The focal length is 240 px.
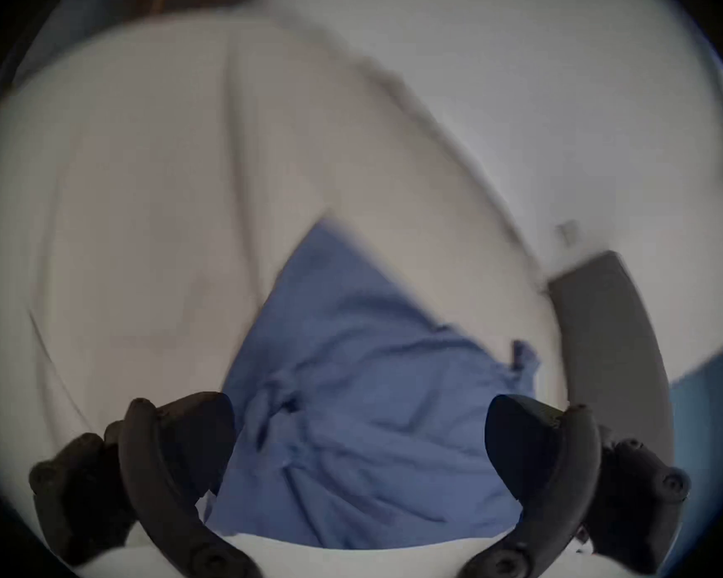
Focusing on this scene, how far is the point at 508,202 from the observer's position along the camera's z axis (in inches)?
37.66

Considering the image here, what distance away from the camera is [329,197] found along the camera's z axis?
0.285m

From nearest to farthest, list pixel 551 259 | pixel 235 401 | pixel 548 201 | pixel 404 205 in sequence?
pixel 235 401 < pixel 404 205 < pixel 548 201 < pixel 551 259

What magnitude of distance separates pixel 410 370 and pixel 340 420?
102 mm

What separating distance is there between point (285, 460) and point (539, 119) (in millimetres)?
1237

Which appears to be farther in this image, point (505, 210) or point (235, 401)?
point (505, 210)

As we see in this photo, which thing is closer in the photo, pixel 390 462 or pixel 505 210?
pixel 390 462

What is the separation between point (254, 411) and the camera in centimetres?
15.3

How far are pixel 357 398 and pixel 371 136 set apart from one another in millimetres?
473

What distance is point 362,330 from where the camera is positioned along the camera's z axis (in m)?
0.242

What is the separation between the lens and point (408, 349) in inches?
10.46

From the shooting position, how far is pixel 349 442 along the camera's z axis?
0.182 m

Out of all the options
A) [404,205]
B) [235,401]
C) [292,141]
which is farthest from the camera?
[404,205]

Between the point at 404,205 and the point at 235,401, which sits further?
the point at 404,205

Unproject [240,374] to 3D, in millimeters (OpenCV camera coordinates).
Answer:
(-94, 67, 161)

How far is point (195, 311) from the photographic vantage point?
156 millimetres

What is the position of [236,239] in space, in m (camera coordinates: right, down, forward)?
(-0.114, -0.045, 0.195)

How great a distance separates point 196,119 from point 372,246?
0.289 m

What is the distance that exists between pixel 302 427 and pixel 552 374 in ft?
3.048

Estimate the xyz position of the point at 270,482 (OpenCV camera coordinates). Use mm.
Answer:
(-69, 147, 131)

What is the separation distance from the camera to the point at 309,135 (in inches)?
12.03

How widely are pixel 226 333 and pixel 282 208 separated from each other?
142mm

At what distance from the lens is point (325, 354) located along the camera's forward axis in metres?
0.210
